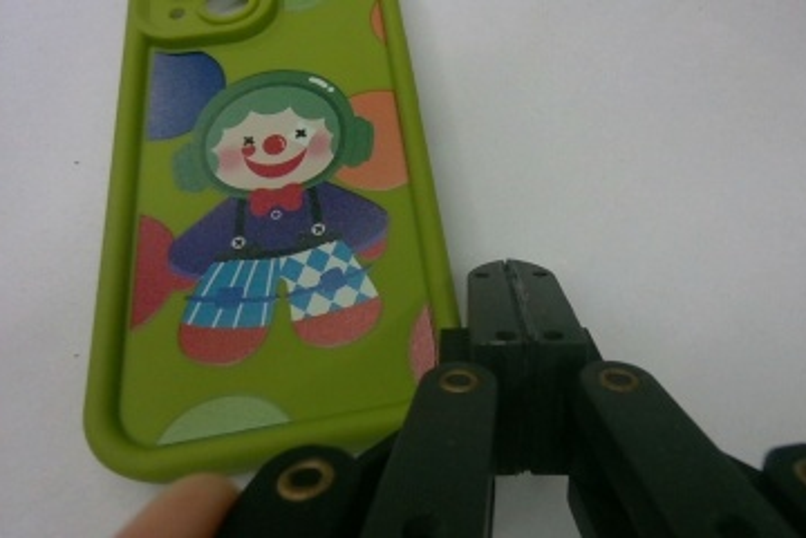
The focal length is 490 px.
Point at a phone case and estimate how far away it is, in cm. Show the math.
Pixel: (274, 305)
Edges: (106, 239), (442, 239)
Span in pixels = 442 - 106 = 336 px
Real span: about 8.1 cm
Distance = focal length * real span / span in pixels = 490 * 8.1 / 336 = 11.8 cm
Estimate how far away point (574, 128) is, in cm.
14.3
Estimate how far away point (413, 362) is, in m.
0.106
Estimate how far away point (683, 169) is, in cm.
13.8
